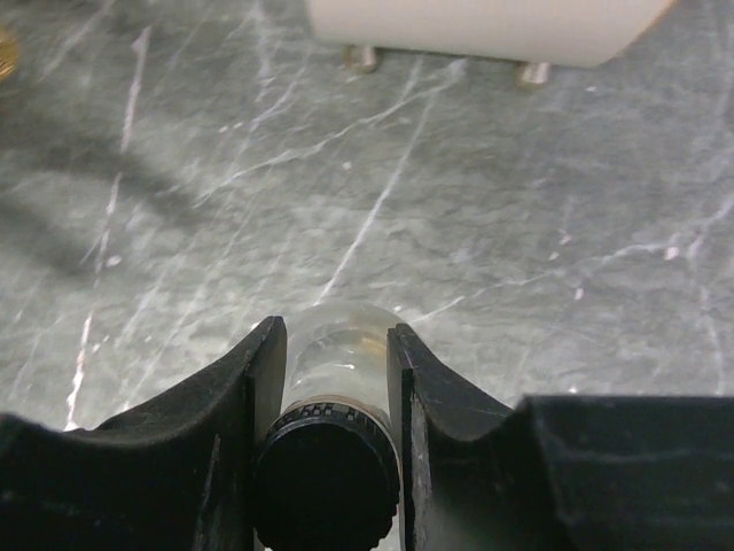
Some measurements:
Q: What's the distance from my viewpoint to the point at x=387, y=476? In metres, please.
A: The distance between the lens and the point at x=387, y=476 is 0.091 m.
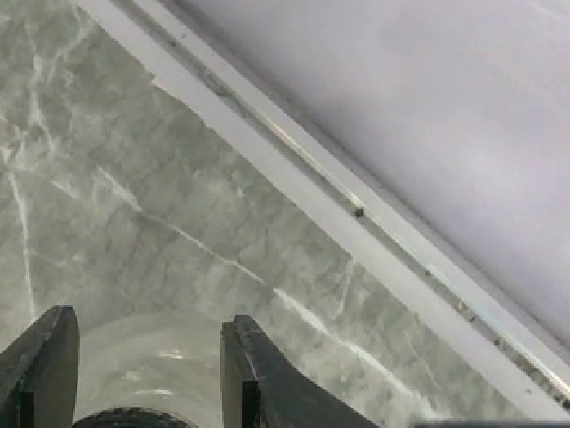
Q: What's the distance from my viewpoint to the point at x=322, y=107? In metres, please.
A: The distance between the lens and the point at x=322, y=107 is 0.398 m.
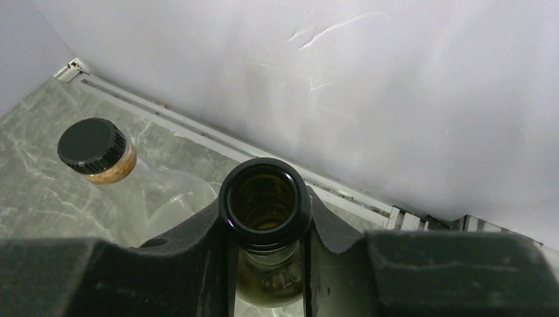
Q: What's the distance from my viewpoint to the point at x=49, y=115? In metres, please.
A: The distance between the lens and the point at x=49, y=115 is 0.459 m.
